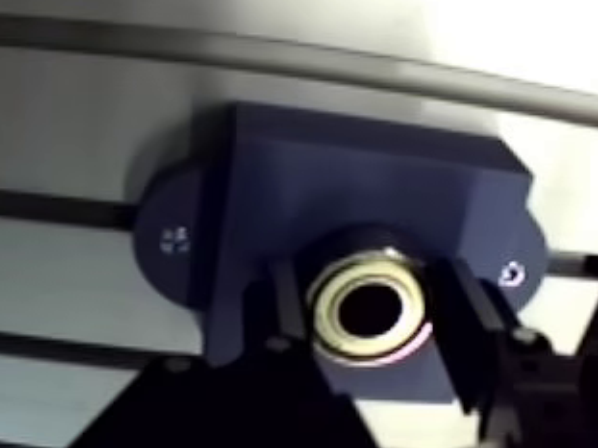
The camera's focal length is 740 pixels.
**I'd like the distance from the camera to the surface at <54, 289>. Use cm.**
Roughly 20.9 centimeters from the viewpoint.

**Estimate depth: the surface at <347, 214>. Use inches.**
Estimated at 7.0 inches.

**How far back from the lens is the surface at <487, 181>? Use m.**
0.177 meters or so.

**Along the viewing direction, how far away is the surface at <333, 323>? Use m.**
It's about 0.178 meters away.

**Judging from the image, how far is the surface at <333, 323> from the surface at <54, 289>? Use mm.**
Looks like 86 millimeters.

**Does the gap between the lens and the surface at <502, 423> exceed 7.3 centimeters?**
yes

